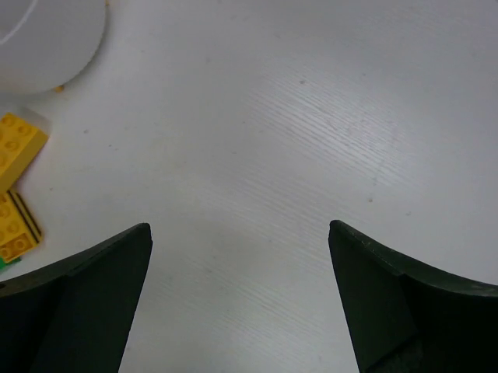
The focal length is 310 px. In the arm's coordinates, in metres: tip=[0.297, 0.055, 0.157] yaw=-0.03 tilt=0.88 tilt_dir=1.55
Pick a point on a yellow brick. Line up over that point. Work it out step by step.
Yellow brick: pixel (21, 140)
Spot straight below the gripper: (247, 210)
Offset right in the picture ≈ -0.194 m
Offset up in the picture ≈ 0.063 m
Picture right, in the arm's axes = (cos(yaw), sin(yaw)) = (cos(-0.03), sin(-0.03)) = (1.000, -0.030)
Picture up, in the arm's axes = (-sin(yaw), cos(yaw)) = (0.030, 1.000)
Move = offset right · picture right + offset up · picture up = -0.194 · (1.000, -0.030) + 0.063 · (0.030, 1.000) = (-0.192, 0.069) m
Goal = tip + move = (0.297, 0.055) + (-0.192, 0.069) = (0.105, 0.124) m
Distance to move = √((-0.192)² + 0.069²) = 0.204 m
Lined up before moving (within 0.02 m)? 0.204 ≥ 0.02, so no
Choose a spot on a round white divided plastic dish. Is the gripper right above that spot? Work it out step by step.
Round white divided plastic dish: pixel (50, 38)
Spot straight below the gripper: (247, 210)
Offset right in the picture ≈ -0.132 m
Offset up in the picture ≈ 0.124 m
Picture right, in the arm's axes = (cos(yaw), sin(yaw)) = (cos(-0.03), sin(-0.03)) = (1.000, -0.030)
Picture up, in the arm's axes = (-sin(yaw), cos(yaw)) = (0.030, 1.000)
Move = offset right · picture right + offset up · picture up = -0.132 · (1.000, -0.030) + 0.124 · (0.030, 1.000) = (-0.128, 0.128) m
Goal = tip + move = (0.297, 0.055) + (-0.128, 0.128) = (0.169, 0.183) m
Distance to move = √((-0.128)² + 0.128²) = 0.181 m
Lined up (within 0.02 m)? 0.181 ≥ 0.02, so no
